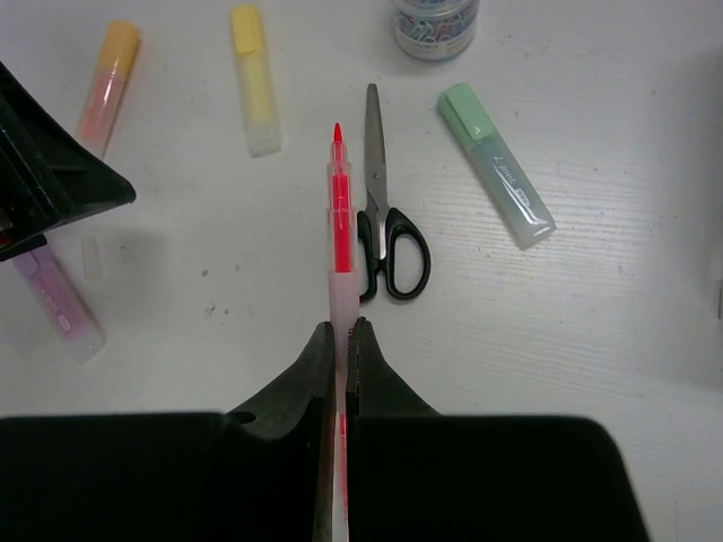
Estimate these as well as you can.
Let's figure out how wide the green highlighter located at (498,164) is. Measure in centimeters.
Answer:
Something like 2.4 cm.
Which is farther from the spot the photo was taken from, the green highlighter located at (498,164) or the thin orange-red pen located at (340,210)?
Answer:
The green highlighter.
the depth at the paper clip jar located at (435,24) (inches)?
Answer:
Close to 10.9 in.
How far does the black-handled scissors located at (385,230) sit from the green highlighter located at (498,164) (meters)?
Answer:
~0.083 m
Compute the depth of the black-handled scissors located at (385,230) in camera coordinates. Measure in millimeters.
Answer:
Roughly 292 mm from the viewpoint.
